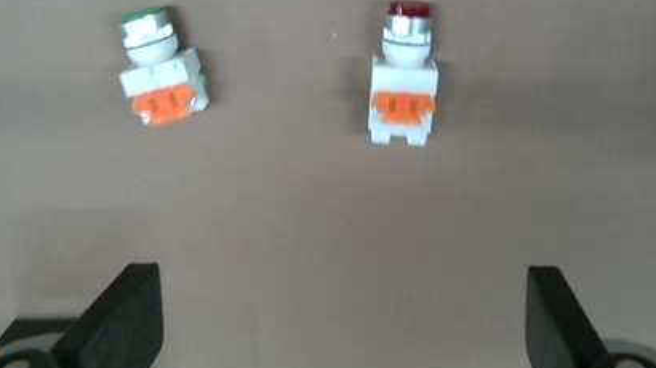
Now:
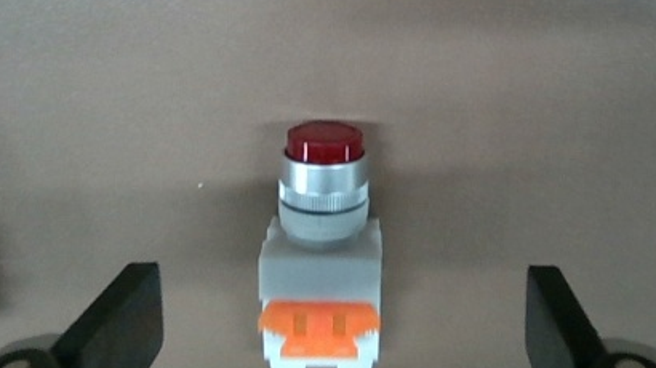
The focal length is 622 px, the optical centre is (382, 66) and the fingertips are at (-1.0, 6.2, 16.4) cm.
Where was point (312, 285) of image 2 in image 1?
[400, 83]
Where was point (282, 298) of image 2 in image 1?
[383, 88]
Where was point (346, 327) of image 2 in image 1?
[416, 108]
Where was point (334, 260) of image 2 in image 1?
[411, 71]
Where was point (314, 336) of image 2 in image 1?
[399, 112]
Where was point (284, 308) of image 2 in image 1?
[384, 94]
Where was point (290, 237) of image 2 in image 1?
[388, 59]
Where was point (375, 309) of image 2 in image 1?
[432, 100]
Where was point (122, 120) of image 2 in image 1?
out of view
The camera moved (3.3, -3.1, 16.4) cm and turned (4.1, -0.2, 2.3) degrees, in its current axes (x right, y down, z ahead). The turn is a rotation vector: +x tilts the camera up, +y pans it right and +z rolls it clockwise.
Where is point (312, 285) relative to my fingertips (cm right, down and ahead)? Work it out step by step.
In image 1: (400, 83)
Lens distortion: small
With the camera's turn undone = (400, 83) rotated by (-4.1, 0.2, -2.3) degrees = (404, 127)
Shift in y = 127 − 285 = -158 px
Pixels from centre = 127 − 66 = 61 px
Depth = (focal length × move down − pixels from centre × move ahead) ÷ shift = (622 × (-3.1) − 61 × 16.4) ÷ (-158) = (-1928.2 − 1000.4) ÷ (-158) = -2928.6 ÷ (-158) = 18.5 cm
Right of the camera = (x − centre x) × depth ÷ focal length = (312 − 382) × 18.5 ÷ 622 = -2.1 cm
Down from the camera = (y − centre y) × depth ÷ focal length = (285 − 66) × 18.5 ÷ 622 = 6.5 cm
Offset = (right, down, depth) − fingertips = (-2.1, 6.5, 18.5) − (-1.0, 6.2, 16.4) = (-1.1, 0.3, 2.1) cm
Would closing now pinch that exact spot? no
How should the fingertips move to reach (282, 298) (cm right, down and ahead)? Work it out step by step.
In image 1: (383, 88)
Lens distortion: small
With the camera's turn undone = (383, 88) rotated by (-4.1, 0.2, -2.3) degrees = (387, 133)
Shift in y = 133 − 298 = -165 px
Pixels from centre = 133 − 66 = 67 px
Depth = (focal length × move down − pixels from centre × move ahead) ÷ shift = (622 × (-3.1) − 67 × 16.4) ÷ (-165) = (-1928.2 − 1098.8) ÷ (-165) = -3027 ÷ (-165) = 18.3 cm
Right of the camera = (x − centre x) × depth ÷ focal length = (282 − 382) × 18.3 ÷ 622 = -2.9 cm
Down from the camera = (y − centre y) × depth ÷ focal length = (298 − 66) × 18.3 ÷ 622 = 6.8 cm
Offset = (right, down, depth) − fingertips = (-2.9, 6.8, 18.3) − (-1.0, 6.2, 16.4) = (-1.9, 0.6, 1.9) cm
Would closing now pinch that exact spot? no
